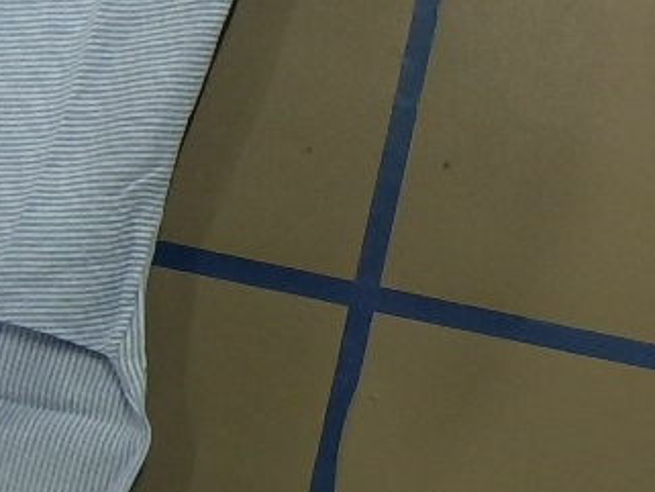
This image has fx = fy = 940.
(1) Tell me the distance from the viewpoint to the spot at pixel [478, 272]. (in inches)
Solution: 14.4 inches
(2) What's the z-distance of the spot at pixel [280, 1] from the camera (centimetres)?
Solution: 37.8 centimetres
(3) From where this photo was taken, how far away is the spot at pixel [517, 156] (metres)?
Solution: 0.369 metres
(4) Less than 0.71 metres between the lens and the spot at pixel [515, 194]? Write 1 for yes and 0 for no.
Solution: 1
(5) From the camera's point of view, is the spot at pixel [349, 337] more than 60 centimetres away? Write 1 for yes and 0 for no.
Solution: 0
